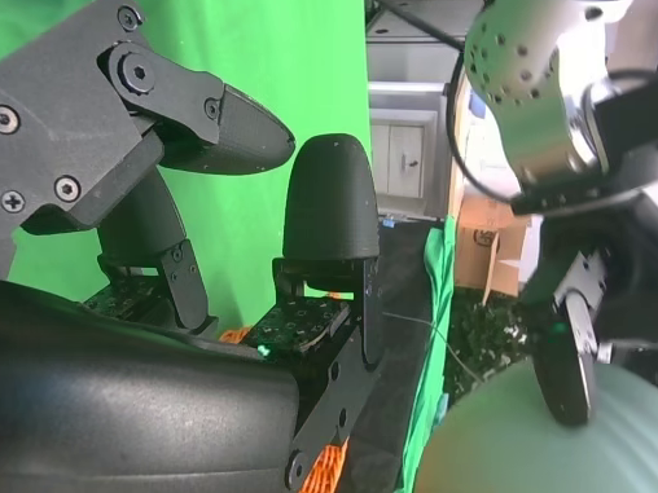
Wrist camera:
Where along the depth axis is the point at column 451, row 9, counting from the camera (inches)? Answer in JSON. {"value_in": 107}
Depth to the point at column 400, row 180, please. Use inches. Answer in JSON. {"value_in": 91}
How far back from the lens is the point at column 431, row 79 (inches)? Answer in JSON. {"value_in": 93}
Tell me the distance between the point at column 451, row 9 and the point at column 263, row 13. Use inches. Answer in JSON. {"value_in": 104}
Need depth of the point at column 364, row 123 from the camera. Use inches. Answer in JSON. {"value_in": 29}
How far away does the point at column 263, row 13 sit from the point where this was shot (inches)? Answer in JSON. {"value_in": 16}
